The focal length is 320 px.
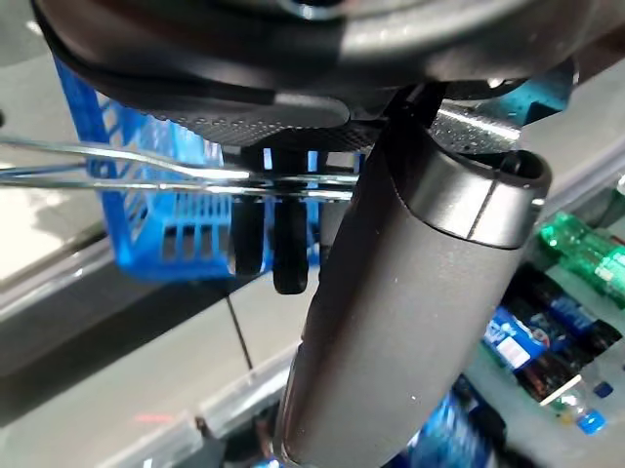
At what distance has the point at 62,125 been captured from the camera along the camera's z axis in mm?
602

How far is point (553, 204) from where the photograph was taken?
0.522m

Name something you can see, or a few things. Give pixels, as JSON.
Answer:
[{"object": "metal wires", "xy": [145, 166]}]

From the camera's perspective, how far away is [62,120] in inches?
23.59

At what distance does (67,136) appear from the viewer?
0.615 metres

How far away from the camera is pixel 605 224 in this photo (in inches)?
27.00
